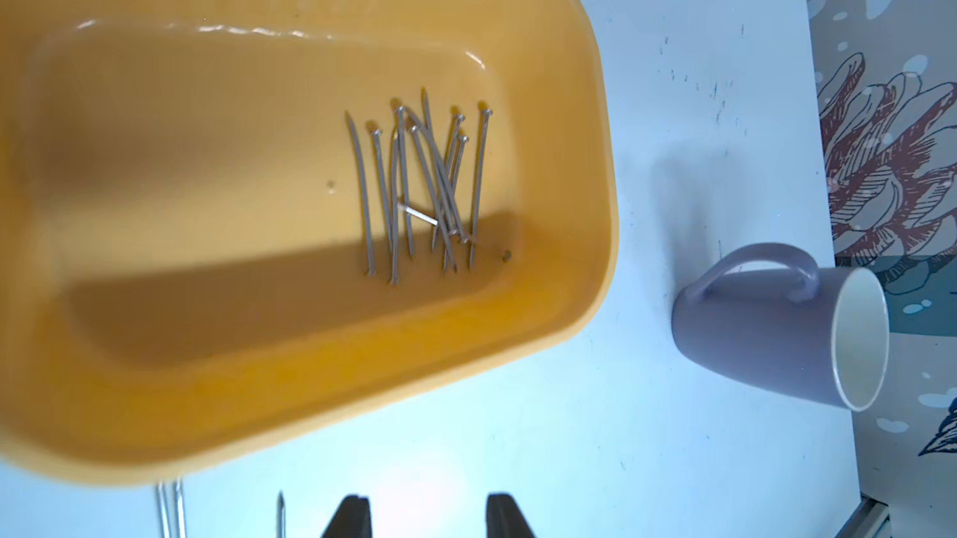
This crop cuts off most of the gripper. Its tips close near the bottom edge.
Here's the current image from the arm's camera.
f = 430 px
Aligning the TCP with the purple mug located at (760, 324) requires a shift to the right.
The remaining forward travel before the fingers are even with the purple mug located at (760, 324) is 16.9 centimetres.
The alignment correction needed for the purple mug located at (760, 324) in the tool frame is 20.8 centimetres right and 6.7 centimetres down.
